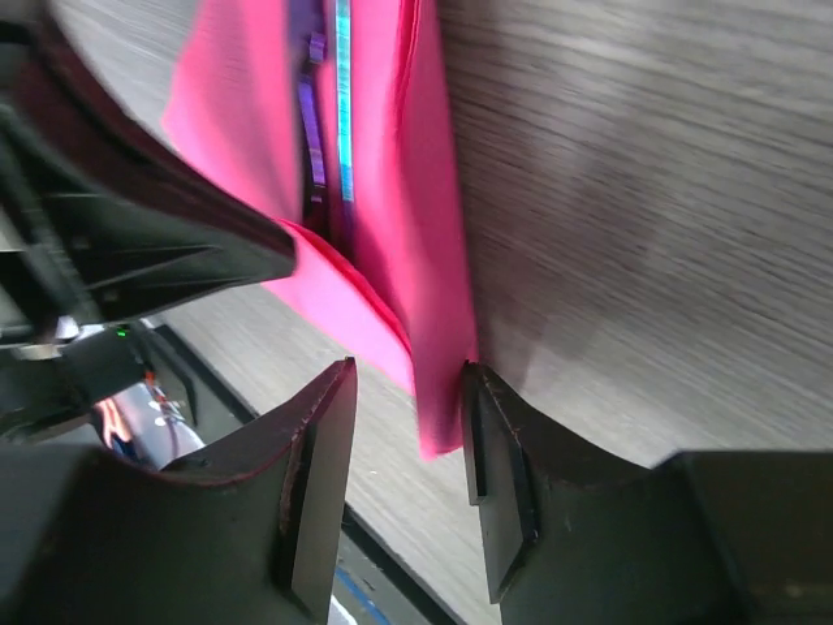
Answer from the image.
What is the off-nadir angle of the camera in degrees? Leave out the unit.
52
